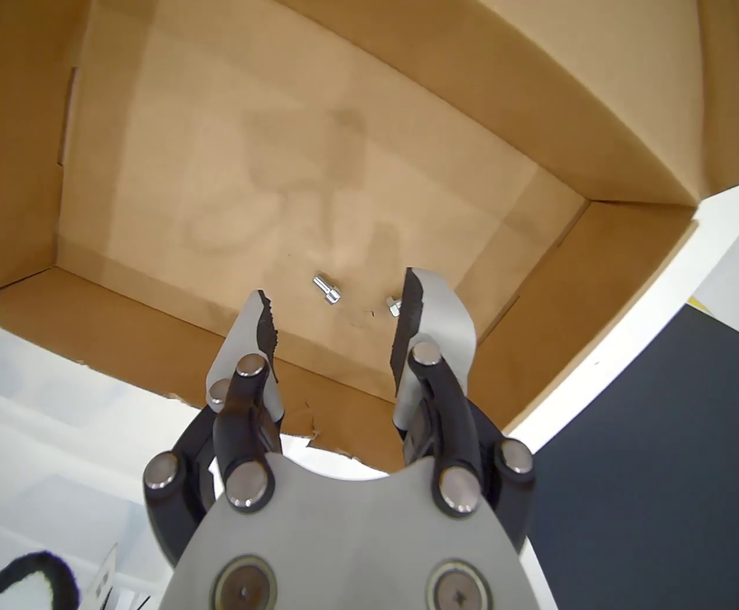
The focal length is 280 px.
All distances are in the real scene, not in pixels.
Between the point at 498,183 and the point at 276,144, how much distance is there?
0.132m

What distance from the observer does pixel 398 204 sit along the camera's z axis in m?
0.169

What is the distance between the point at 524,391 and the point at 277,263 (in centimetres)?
17.2

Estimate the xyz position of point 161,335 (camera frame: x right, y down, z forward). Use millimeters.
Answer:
(-140, 20, 180)

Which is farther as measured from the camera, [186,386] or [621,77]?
[186,386]

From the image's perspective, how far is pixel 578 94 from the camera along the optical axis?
96 millimetres

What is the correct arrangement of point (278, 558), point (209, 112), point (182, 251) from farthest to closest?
point (182, 251) > point (209, 112) > point (278, 558)

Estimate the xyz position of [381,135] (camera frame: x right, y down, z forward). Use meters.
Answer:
(0.005, -0.095, 0.151)

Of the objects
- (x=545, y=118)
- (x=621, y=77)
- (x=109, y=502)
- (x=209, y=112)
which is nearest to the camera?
(x=621, y=77)

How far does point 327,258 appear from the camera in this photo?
0.599 ft

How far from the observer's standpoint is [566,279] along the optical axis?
16.6 centimetres

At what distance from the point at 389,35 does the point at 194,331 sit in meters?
0.210

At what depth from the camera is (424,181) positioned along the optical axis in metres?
0.163

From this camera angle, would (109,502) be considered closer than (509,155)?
No

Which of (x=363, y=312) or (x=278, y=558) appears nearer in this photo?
(x=278, y=558)

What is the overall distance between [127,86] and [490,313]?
262 millimetres

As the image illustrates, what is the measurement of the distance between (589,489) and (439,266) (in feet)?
1.187

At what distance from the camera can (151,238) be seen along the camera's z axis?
0.171m

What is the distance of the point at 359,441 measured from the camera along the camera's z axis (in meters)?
0.193

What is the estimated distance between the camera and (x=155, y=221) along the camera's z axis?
0.547 feet

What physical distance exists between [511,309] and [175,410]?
0.960 feet

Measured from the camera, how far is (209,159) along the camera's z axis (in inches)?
6.02

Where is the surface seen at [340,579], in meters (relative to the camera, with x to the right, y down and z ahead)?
(-0.005, 0.047, 0.047)
